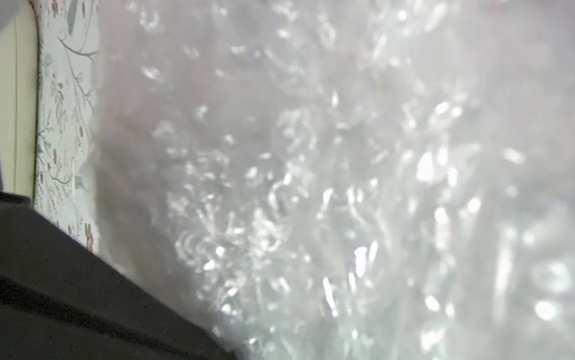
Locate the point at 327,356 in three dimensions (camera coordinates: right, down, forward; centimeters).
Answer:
(1.0, 3.7, 10.3)

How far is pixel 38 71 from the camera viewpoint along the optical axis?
0.432 m

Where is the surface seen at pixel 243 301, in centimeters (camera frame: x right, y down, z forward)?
(-0.9, 2.7, 11.5)

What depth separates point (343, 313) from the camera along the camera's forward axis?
0.099 m

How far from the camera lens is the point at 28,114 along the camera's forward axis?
0.437 meters

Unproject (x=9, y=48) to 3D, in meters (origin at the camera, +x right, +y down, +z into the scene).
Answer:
(-0.208, -0.095, 0.412)

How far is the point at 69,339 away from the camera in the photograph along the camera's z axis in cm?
9.6

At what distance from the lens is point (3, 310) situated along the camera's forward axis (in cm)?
9.2

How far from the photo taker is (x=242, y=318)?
0.115 meters

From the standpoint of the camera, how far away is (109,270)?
0.350ft

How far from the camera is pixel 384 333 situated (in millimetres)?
92

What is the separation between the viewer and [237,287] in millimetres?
116
